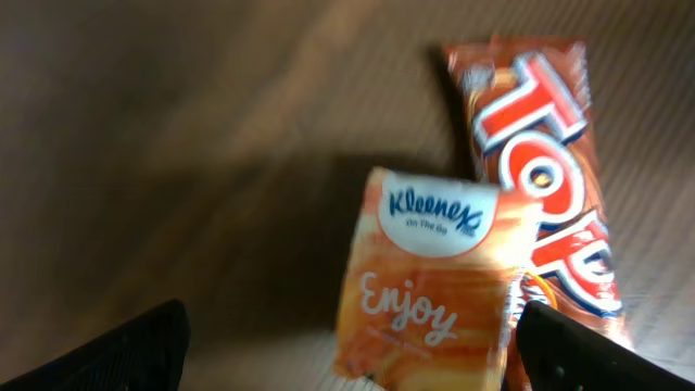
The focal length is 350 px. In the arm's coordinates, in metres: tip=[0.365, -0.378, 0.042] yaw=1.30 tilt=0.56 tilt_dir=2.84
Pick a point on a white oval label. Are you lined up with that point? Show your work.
White oval label: at (436, 211)
Going straight down, the gripper lands at: (346, 308)
Offset right in the picture ~ 0.026 m
Offset up in the picture ~ 0.030 m
Picture right, in the arm's axes = (cos(yaw), sin(yaw)) = (cos(1.30), sin(1.30)) = (0.267, 0.964)
Picture up, in the arm's axes = (-sin(yaw), cos(yaw)) = (-0.964, 0.267)
Move = offset right * picture right + offset up * picture up = 0.026 * (0.267, 0.964) + 0.030 * (-0.964, 0.267) = (-0.022, 0.033) m
Target = tip + move = (0.365, -0.378) + (-0.022, 0.033) = (0.343, -0.345) m
Length of the move = sqrt((-0.022)**2 + 0.033**2) = 0.040 m
Lined up (within 0.02 m)? 0.040 >= 0.02, so no
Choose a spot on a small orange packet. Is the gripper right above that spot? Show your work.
Small orange packet: at (447, 229)
Going straight down, the gripper lands at: (346, 308)
Offset right in the picture ~ 0.029 m
Offset up in the picture ~ 0.025 m
Picture right, in the arm's axes = (cos(yaw), sin(yaw)) = (cos(1.30), sin(1.30)) = (0.267, 0.964)
Picture up, in the arm's axes = (-sin(yaw), cos(yaw)) = (-0.964, 0.267)
Move = offset right * picture right + offset up * picture up = 0.029 * (0.267, 0.964) + 0.025 * (-0.964, 0.267) = (-0.016, 0.035) m
Target = tip + move = (0.365, -0.378) + (-0.016, 0.035) = (0.349, -0.343) m
Length of the move = sqrt((-0.016)**2 + 0.035**2) = 0.038 m
Lined up (within 0.02 m)? 0.038 >= 0.02, so no
